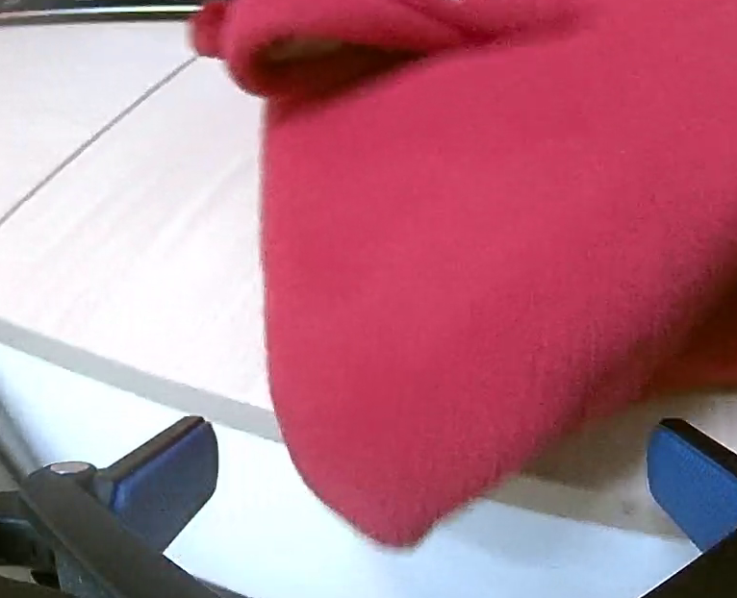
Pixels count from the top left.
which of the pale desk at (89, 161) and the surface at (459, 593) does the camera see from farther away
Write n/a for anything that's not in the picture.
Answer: The pale desk at (89, 161) is more distant.
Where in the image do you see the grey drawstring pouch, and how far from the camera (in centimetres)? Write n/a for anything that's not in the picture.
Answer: n/a
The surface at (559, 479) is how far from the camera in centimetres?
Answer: Maybe 17.1 cm.
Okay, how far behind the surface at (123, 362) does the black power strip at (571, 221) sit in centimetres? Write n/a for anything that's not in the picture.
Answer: n/a
